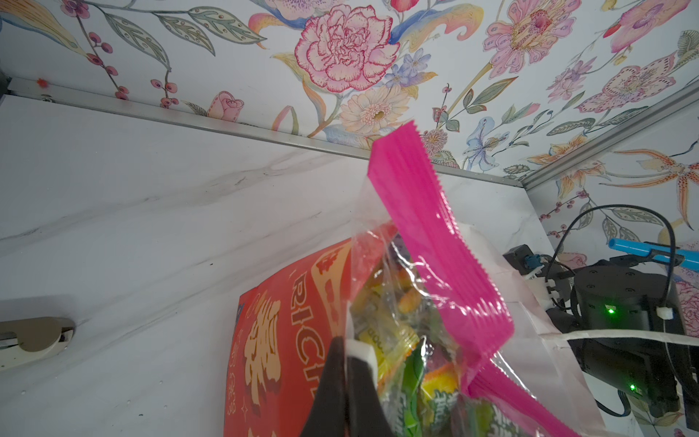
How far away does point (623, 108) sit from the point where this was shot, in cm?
59.4 cm
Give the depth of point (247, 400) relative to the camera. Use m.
0.164 m
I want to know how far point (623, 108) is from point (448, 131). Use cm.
43.6 cm
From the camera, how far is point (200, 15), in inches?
11.8 in
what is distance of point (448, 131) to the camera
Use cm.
57.8 cm
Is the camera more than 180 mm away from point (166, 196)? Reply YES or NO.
YES
